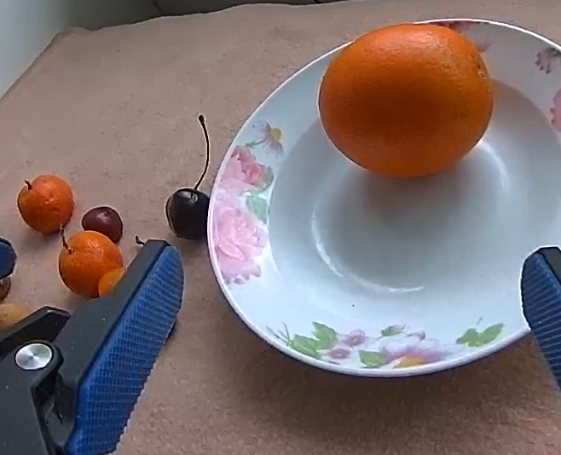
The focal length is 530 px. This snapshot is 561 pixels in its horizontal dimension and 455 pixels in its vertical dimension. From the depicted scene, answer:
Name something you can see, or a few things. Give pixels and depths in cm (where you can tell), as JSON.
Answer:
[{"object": "large orange", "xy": [406, 100], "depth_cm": 19.6}, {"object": "white floral plate", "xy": [430, 257], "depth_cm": 21.1}, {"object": "mandarin", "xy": [46, 204], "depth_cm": 32.9}, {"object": "small yellow fruit", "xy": [8, 319]}]

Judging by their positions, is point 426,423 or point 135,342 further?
point 426,423

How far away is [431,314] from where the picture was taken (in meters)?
0.185

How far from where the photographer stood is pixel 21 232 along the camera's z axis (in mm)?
362

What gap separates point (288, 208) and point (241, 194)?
23 millimetres

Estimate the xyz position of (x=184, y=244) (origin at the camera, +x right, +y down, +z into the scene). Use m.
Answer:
(-0.052, 0.010, 0.284)

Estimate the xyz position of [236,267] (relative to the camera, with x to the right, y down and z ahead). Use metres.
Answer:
(-0.018, 0.017, 0.221)

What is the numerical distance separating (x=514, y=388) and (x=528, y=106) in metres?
0.122

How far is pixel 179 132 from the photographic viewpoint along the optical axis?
0.338 metres

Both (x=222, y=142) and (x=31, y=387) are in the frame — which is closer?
(x=31, y=387)

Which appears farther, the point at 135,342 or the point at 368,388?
the point at 368,388

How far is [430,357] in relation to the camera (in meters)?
0.162

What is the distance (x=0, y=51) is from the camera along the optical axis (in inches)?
19.52

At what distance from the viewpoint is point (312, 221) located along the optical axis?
0.245 meters

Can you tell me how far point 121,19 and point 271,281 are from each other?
0.538 metres

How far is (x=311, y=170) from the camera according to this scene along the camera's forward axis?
25.7cm

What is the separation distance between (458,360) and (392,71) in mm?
111

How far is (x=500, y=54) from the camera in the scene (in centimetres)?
22.0
